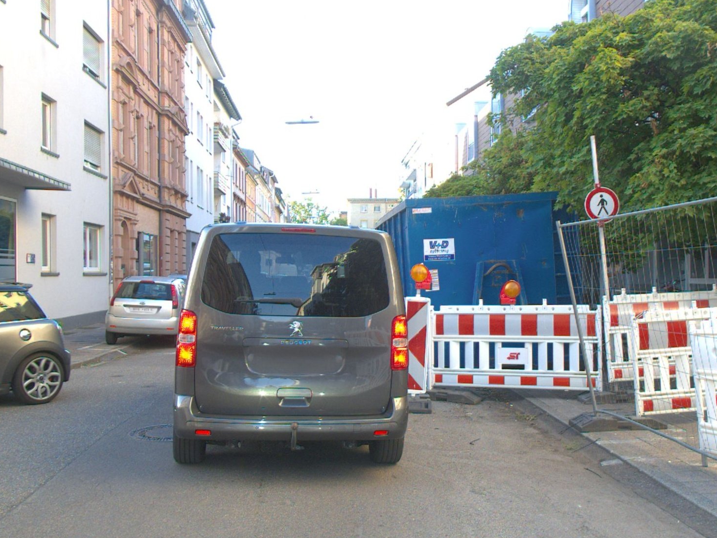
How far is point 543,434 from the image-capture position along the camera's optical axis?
793cm

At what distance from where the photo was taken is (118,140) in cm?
2606

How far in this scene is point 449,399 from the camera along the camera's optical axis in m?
9.62

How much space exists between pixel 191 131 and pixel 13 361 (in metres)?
32.6

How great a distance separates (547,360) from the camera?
11.5m

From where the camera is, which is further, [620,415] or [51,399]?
[51,399]

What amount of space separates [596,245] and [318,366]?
35.6 ft

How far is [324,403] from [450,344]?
5.65m

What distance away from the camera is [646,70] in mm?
9775

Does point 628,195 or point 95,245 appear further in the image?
point 95,245

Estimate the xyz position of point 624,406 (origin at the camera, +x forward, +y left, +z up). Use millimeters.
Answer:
(8918, -3027, -1491)

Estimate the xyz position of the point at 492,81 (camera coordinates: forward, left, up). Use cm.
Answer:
(1182, -202, 269)

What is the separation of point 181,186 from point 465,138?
2456cm

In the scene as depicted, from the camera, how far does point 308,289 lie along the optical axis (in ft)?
19.2

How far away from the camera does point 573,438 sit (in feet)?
24.8

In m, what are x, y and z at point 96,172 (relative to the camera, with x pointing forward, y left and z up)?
(24.59, 8.07, 2.85)

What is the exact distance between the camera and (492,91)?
11762mm

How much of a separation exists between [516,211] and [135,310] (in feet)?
29.8

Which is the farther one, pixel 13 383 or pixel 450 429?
pixel 13 383

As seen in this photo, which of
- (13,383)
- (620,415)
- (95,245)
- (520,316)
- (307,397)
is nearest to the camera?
(307,397)

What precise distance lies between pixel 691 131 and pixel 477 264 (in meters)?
3.63

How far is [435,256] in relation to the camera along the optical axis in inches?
446

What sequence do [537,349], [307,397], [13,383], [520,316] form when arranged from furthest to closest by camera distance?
[537,349], [520,316], [13,383], [307,397]
